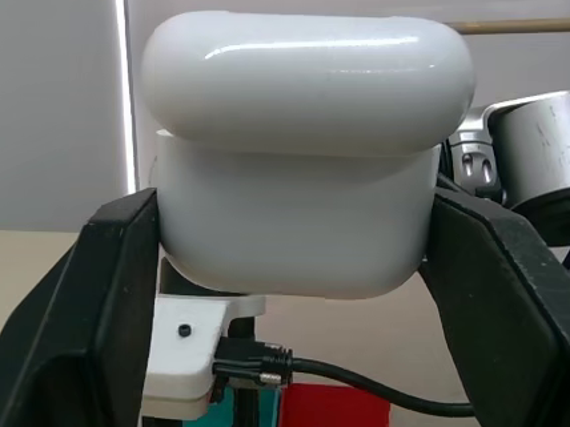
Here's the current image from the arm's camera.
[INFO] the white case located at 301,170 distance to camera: 8.9 centimeters
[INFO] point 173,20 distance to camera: 8.0 centimeters
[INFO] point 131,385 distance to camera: 7.3 centimeters
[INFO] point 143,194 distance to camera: 9.5 centimeters
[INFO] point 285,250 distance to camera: 9.5 centimeters
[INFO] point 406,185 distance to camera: 8.9 centimeters
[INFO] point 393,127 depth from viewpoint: 7.8 centimeters
